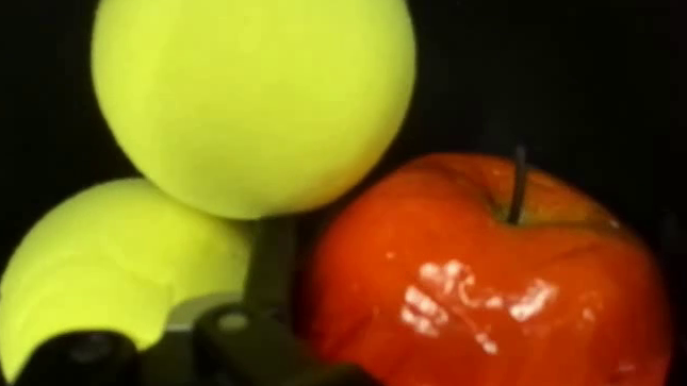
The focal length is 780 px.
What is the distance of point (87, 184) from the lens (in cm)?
19.3

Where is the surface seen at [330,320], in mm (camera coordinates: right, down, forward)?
(-2, 23, 140)

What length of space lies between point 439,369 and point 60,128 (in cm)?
10.7

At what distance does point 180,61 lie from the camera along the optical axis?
0.134m

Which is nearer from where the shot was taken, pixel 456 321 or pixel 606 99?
pixel 456 321

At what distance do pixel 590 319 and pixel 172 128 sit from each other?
3.15 inches

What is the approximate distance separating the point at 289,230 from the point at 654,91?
81 mm

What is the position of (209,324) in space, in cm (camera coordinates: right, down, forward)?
(-2.0, 2.0, 11.5)

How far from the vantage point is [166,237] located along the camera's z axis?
153 millimetres

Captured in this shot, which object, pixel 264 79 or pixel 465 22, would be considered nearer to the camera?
pixel 264 79

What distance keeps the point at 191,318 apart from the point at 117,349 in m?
0.015

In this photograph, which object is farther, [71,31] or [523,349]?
[71,31]

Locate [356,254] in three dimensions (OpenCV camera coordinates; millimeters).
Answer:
(2, 11, 141)

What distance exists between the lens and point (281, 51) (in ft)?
0.439

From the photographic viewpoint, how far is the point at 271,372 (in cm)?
10.0

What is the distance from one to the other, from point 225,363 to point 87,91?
10.3 centimetres

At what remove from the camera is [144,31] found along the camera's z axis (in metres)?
0.135

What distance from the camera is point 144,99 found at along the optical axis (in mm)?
138

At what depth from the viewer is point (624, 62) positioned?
16.5 centimetres

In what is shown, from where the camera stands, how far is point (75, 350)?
109 millimetres

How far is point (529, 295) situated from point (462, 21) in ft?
0.248
